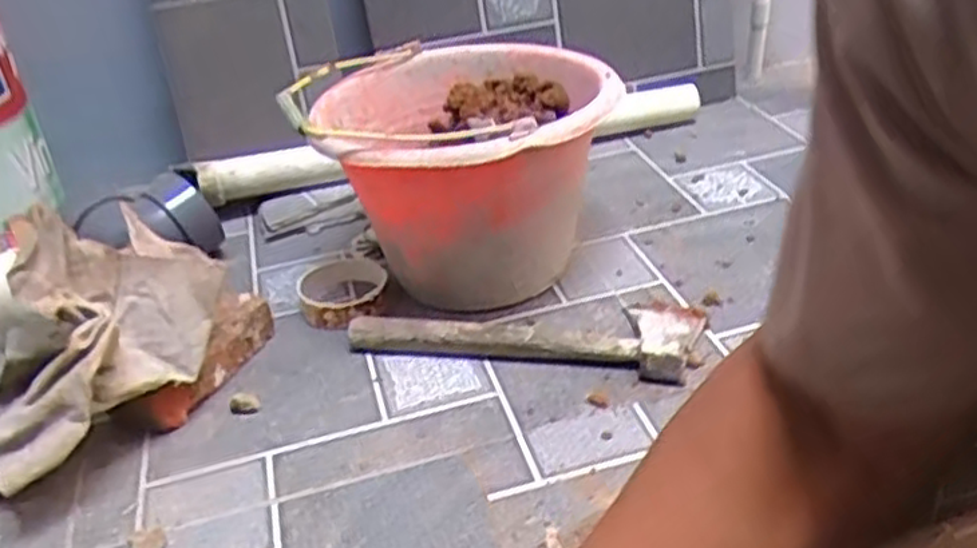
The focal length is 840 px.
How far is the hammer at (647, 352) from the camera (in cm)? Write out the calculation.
Edges: (354, 318), (691, 354)
Actual size parallel to the image plane ≈ 31.5 cm
Size in the image = √((691 − 354)² + (354 − 318)²) = 339 px
Depth = focal length × actual size / size in the image = 840 × 31.5 / 339 = 78.1 cm
